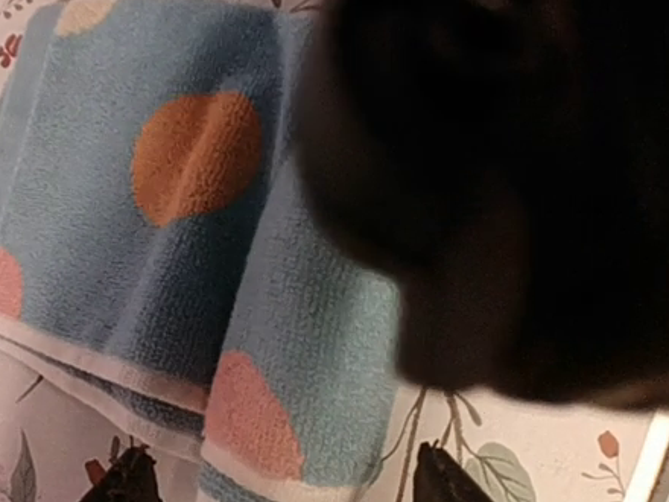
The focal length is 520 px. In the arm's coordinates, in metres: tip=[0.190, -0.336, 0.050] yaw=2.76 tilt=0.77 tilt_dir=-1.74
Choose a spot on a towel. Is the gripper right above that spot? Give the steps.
Towel: at (131, 245)
Where the gripper would land: (289, 471)
Gap right in the picture ≈ -0.051 m
Gap up in the picture ≈ 0.056 m
Picture right, in the arm's axes = (cos(yaw), sin(yaw)) = (cos(2.76), sin(2.76)) = (-0.928, 0.372)
Picture up, in the arm's axes = (-sin(yaw), cos(yaw)) = (-0.372, -0.928)
Move = gap right × picture right + gap up × picture up = -0.051 × (-0.928, 0.372) + 0.056 × (-0.372, -0.928) = (0.026, -0.071) m
New position = tip + move = (0.190, -0.336) + (0.026, -0.071) = (0.216, -0.407) m
Distance to move = √(0.026² + (-0.071)²) = 0.076 m
Lined up (within 0.02 m)? 0.076 ≥ 0.02, so no
